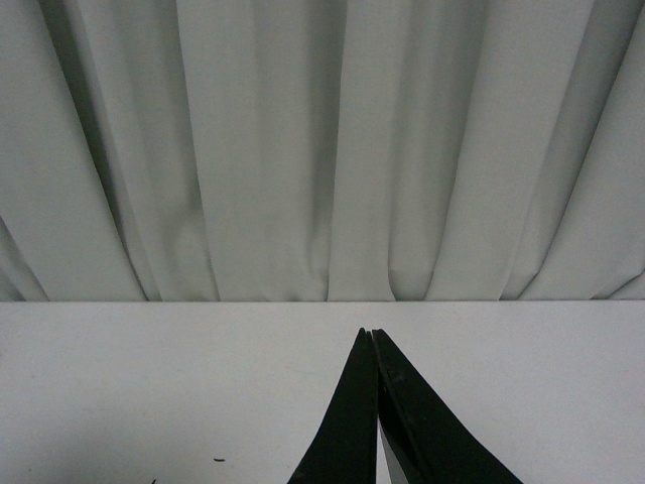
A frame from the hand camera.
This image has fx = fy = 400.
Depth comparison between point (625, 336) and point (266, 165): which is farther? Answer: point (625, 336)
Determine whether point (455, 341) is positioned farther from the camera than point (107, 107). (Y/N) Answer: Y
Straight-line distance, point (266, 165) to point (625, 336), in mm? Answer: 451 mm
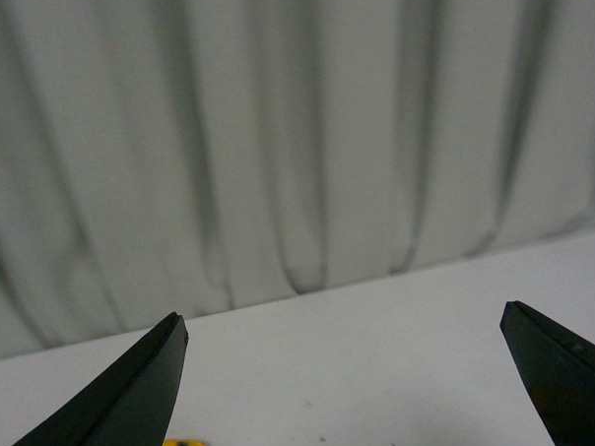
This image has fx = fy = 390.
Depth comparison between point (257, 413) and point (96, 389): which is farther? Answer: point (257, 413)
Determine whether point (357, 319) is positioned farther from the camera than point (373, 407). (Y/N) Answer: Y
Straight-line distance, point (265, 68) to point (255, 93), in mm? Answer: 27 mm
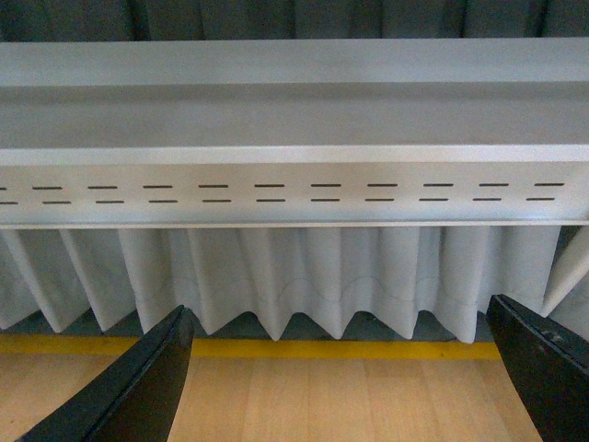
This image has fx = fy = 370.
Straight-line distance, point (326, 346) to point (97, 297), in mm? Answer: 505 mm
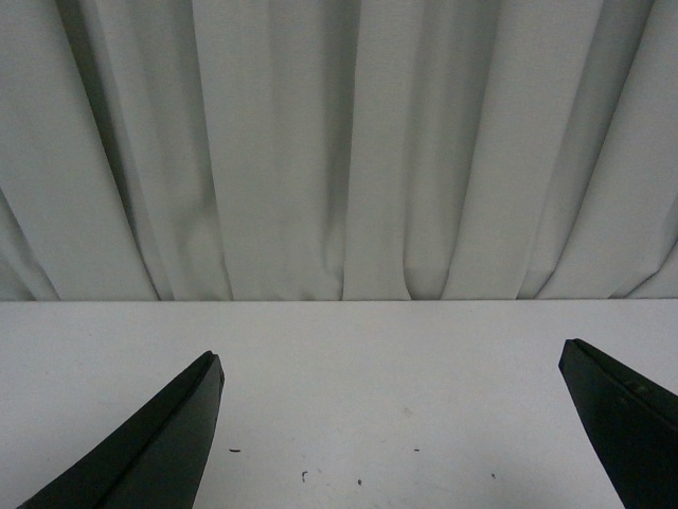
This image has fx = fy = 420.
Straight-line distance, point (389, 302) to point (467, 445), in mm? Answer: 210 mm
